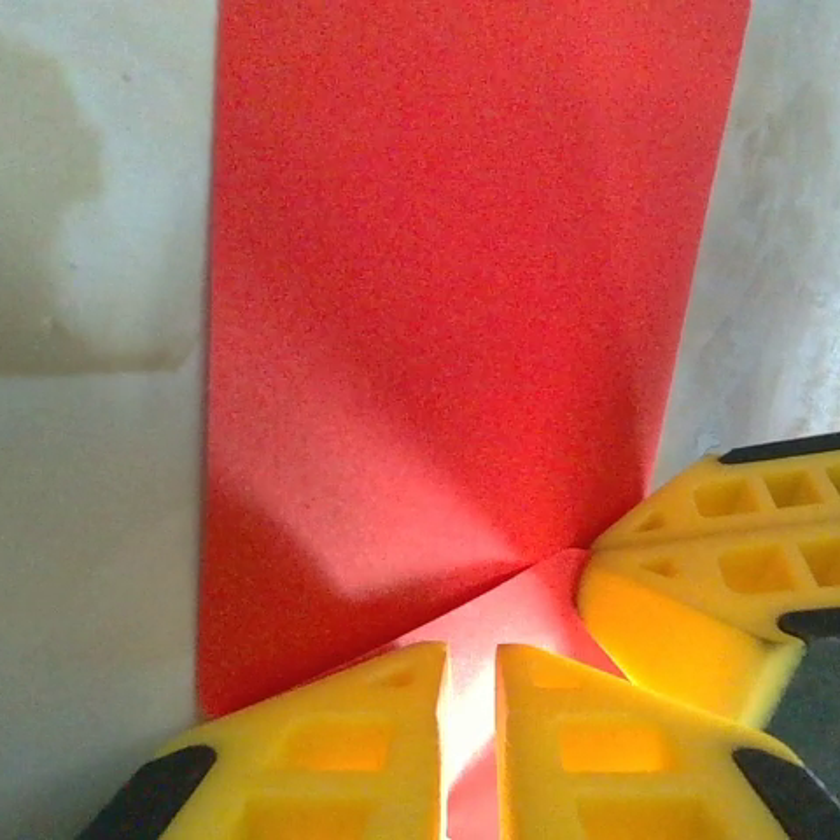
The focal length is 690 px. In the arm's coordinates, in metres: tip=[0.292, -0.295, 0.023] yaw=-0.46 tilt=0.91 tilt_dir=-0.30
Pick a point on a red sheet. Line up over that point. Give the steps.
Red sheet: pixel (462, 188)
Going straight down, the gripper lands at: (429, 653)
Offset right in the picture ≈ 0.006 m
Offset up in the picture ≈ 0.063 m
Picture right, in the arm's axes = (cos(yaw), sin(yaw)) = (cos(-0.46), sin(-0.46)) = (0.896, -0.444)
Picture up, in the arm's axes = (-sin(yaw), cos(yaw)) = (0.444, 0.896)
Move = offset right · picture right + offset up · picture up = 0.006 · (0.896, -0.444) + 0.063 · (0.444, 0.896) = (0.033, 0.054) m
New position = tip + move = (0.292, -0.295) + (0.033, 0.054) = (0.325, -0.241) m
Length of the move = √(0.033² + 0.054²) = 0.063 m
Lined up to begin with (within 0.02 m)? 0.063 ≥ 0.02, so no
